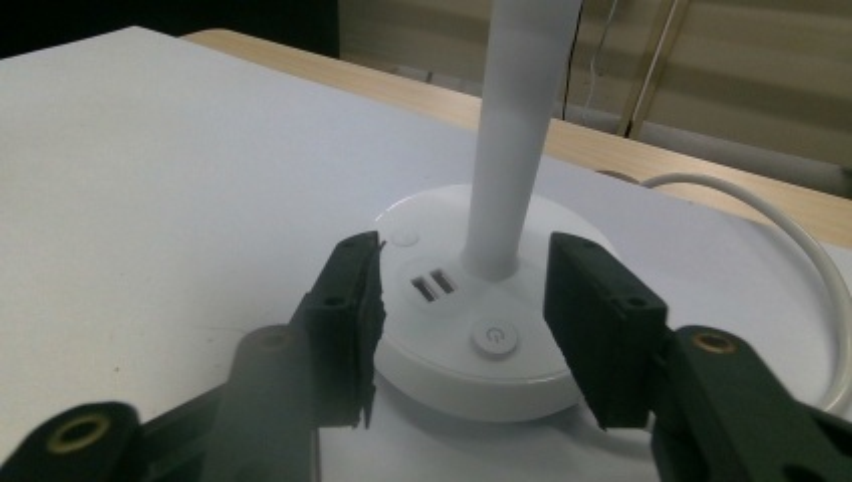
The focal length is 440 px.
Before the grasp: does the round button @ 495,332 fit within a 0.03 m grip aperture?
Yes.
distance from camera to the round button @ 495,332? A rough figure will do.
Around 0.15 m.
